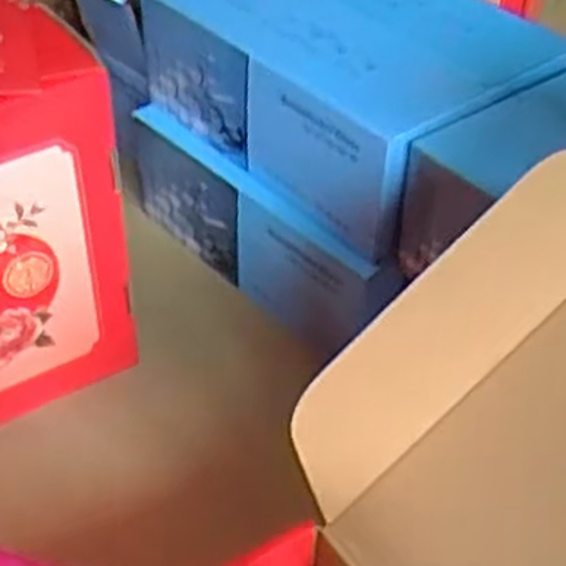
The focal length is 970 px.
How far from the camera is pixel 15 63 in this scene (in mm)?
592

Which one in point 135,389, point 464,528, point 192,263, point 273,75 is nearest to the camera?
point 464,528

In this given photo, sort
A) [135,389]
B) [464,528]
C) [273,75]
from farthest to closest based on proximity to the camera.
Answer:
[135,389], [273,75], [464,528]

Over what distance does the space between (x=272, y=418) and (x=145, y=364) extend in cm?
12.1

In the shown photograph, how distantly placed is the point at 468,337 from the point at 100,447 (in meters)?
0.325

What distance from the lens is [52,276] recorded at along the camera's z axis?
0.677 meters

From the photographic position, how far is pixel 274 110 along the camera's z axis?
72.8 cm

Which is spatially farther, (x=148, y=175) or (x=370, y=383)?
(x=148, y=175)

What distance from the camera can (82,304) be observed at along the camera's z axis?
2.319ft

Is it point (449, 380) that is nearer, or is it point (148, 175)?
point (449, 380)

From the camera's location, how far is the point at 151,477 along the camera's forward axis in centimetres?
72.7

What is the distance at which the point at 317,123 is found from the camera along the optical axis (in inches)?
27.12

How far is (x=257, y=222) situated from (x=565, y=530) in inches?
14.18

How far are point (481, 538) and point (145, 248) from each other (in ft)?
1.465

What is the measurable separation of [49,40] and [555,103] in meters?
0.343

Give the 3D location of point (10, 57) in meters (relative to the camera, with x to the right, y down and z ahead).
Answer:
(-0.170, -0.141, 0.602)

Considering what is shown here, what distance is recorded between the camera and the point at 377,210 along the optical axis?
68.7 centimetres

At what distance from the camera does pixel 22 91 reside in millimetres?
572

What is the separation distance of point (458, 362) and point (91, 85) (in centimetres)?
27.7

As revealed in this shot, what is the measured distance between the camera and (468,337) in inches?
21.79

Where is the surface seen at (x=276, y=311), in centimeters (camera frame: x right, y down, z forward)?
(-0.6, 2.4, 80.6)

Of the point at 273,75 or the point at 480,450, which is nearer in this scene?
the point at 480,450

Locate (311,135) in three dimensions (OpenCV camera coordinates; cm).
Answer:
(2.0, -10.5, 70.2)
